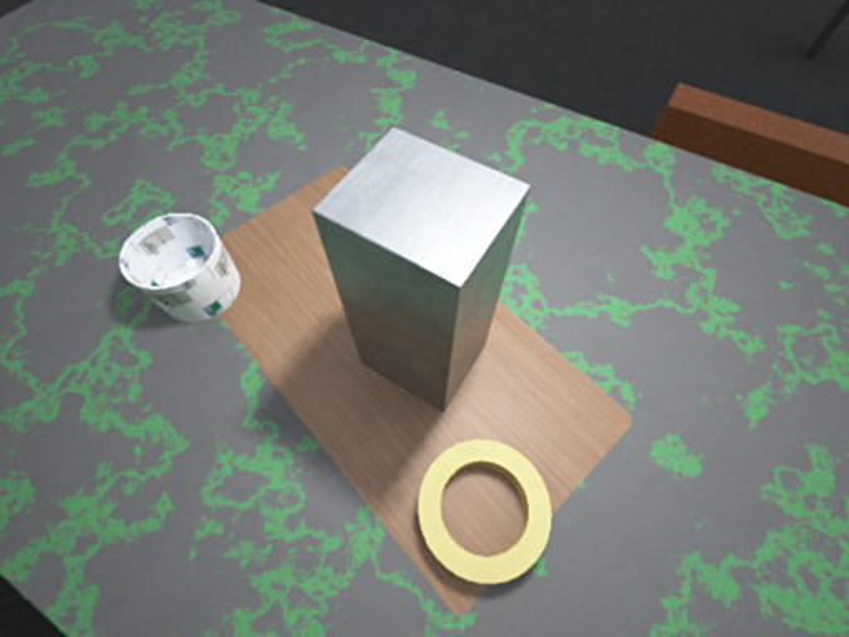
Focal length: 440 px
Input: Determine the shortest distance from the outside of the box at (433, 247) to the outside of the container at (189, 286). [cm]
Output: 16.6
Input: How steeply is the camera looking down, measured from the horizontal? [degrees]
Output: 61
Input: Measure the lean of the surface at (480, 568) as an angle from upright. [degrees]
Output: 90
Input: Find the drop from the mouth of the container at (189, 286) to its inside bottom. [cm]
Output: 7.0
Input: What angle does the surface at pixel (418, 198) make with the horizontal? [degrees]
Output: 0
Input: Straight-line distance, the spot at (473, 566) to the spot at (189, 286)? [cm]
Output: 36.5
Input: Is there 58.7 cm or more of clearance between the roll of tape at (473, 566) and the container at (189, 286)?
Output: Nope.
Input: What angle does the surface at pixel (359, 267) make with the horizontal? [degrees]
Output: 90
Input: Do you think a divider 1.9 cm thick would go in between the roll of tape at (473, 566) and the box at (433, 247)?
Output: Yep.
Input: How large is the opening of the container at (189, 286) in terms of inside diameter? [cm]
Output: 9.1
